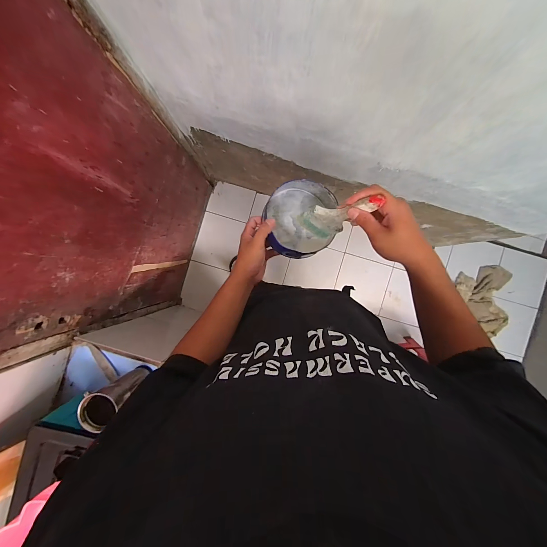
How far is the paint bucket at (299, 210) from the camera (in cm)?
50.0
